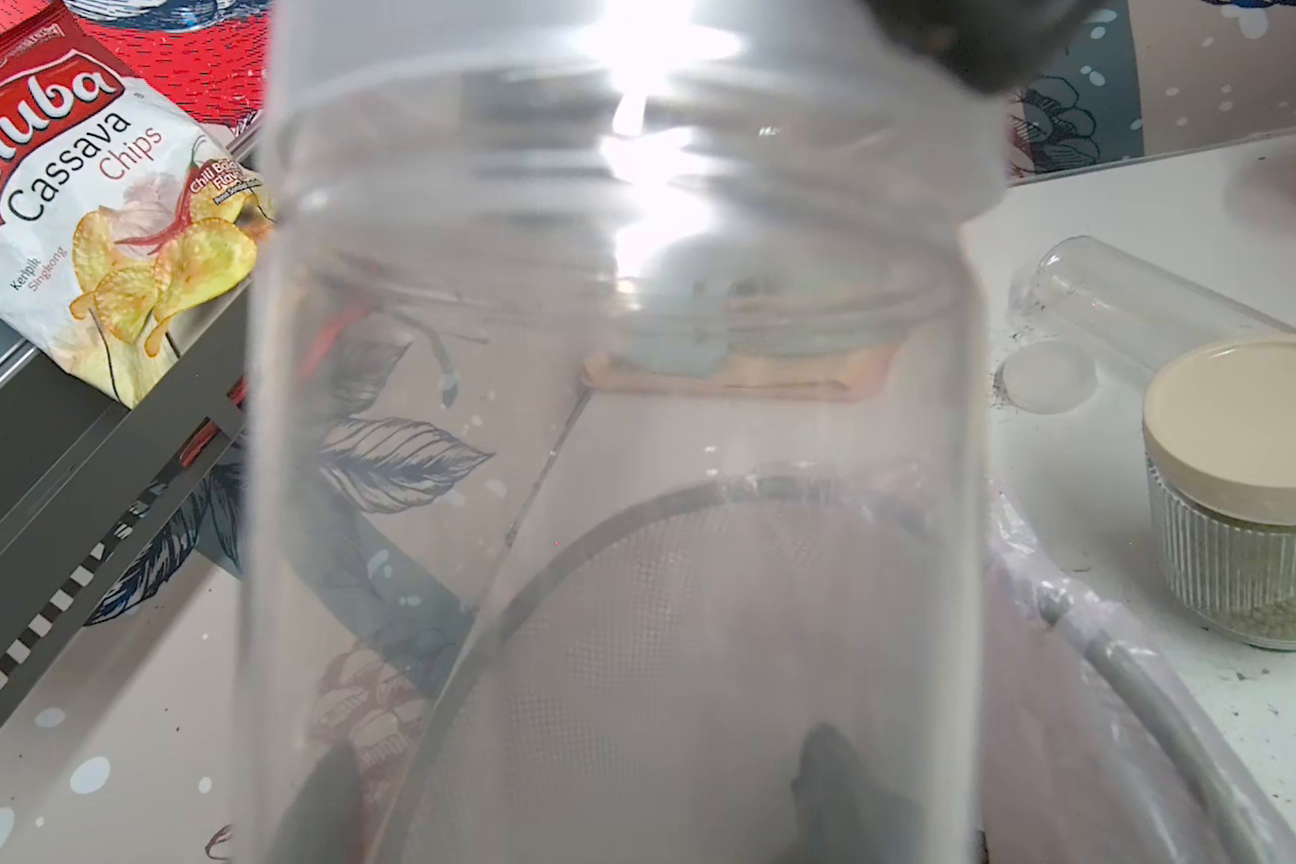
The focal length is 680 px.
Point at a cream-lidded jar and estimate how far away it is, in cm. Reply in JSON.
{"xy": [1278, 421], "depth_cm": 27.6}
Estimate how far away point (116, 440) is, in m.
0.35
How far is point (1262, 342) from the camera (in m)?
0.30
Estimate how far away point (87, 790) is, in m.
0.48
